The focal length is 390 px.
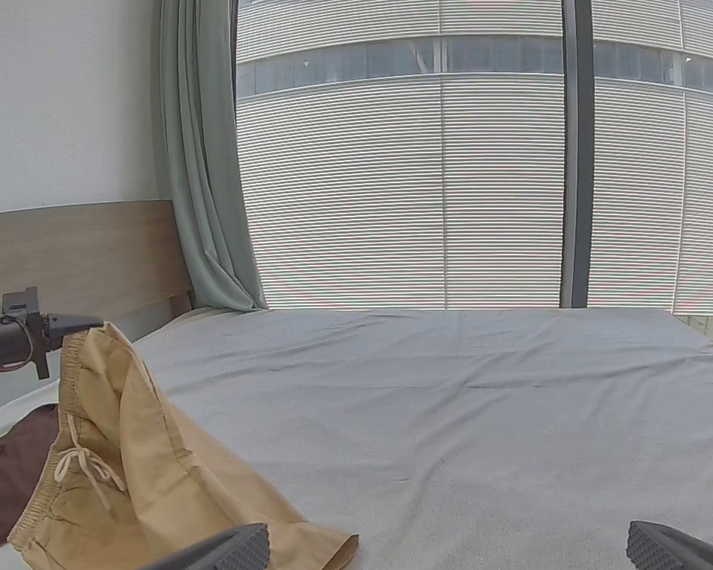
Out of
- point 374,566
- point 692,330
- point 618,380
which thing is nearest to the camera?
point 374,566

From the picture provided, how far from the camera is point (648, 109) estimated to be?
1138mm

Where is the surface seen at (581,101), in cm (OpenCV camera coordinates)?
(76.7, -68.9, 117.6)

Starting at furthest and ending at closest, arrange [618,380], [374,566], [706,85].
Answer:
[706,85] > [618,380] > [374,566]

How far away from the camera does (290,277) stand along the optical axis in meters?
1.676

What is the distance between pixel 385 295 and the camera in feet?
5.265

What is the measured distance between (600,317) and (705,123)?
924mm

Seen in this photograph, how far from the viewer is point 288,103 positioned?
5.155ft

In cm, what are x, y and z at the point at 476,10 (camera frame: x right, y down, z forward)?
(42.1, -112.1, 134.6)

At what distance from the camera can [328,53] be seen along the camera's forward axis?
59.30 inches

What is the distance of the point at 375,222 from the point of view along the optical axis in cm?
156.7

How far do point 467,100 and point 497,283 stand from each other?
744 millimetres

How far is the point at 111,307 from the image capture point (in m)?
1.294

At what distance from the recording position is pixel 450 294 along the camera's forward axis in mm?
1546

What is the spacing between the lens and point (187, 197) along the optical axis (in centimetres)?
153.9

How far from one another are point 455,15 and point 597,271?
1.175m

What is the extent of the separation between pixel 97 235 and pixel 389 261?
42.58 inches

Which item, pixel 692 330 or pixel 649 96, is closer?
pixel 692 330

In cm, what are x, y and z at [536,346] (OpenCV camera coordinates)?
(47.9, 16.0, 94.7)

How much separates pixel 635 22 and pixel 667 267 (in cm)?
99.8

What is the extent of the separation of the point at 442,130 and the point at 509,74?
1.168 ft

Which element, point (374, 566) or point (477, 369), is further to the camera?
point (477, 369)

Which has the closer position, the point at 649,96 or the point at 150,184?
the point at 649,96
